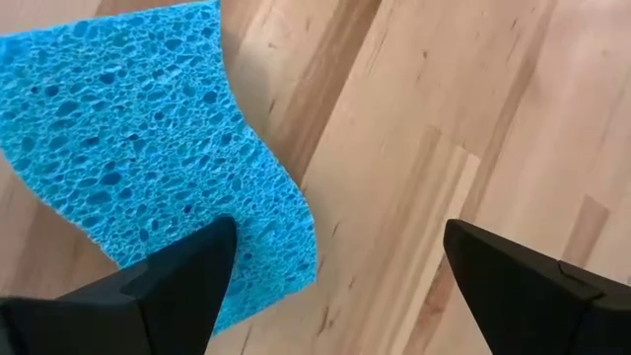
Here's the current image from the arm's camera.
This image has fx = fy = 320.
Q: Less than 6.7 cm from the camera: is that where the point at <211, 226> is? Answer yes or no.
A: No.
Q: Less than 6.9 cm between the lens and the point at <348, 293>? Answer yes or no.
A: No.
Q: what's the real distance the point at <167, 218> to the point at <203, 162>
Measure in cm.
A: Approx. 2 cm.
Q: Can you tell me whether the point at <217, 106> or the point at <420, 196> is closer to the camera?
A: The point at <217, 106>.
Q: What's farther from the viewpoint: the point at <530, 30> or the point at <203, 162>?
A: The point at <530, 30>.
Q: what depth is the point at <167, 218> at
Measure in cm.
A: Approx. 10 cm.
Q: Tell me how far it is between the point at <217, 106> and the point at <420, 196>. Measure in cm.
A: Approx. 10 cm.
